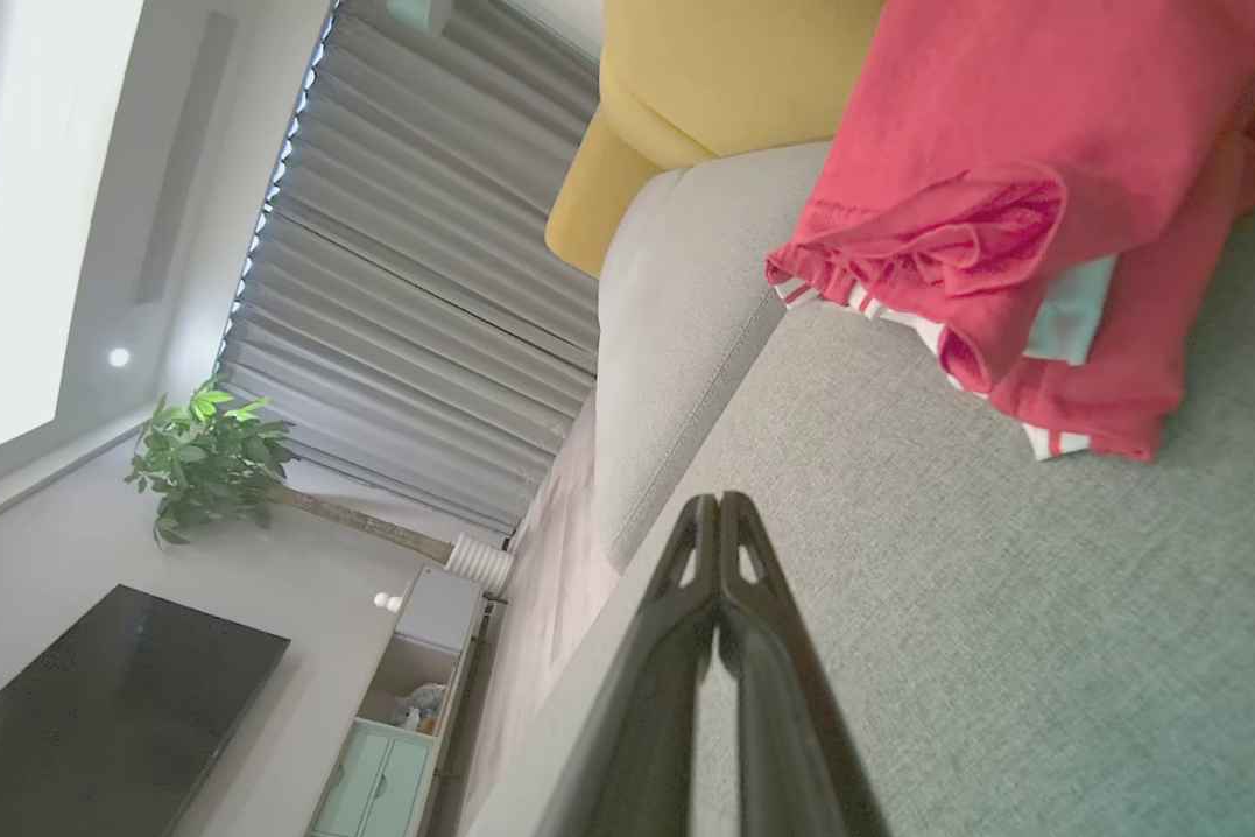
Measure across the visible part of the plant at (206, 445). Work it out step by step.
Physical span ≈ 68.7 cm
Edge pixels: (195, 390), (222, 521)
Span in the image = √((222 − 195)² + (521 − 390)²) = 134 px
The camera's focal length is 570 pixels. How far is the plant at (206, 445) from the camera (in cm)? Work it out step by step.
Distance from the camera = focal length × physical span / span in the image = 570 × 68.7 / 134 = 292.2 cm
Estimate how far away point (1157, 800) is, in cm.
10.7
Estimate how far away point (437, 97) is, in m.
2.977
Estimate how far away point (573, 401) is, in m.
3.800
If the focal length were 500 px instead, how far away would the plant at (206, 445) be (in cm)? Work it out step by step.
Distance from the camera = focal length × physical span / span in the image = 500 × 68.7 / 134 = 256.3 cm
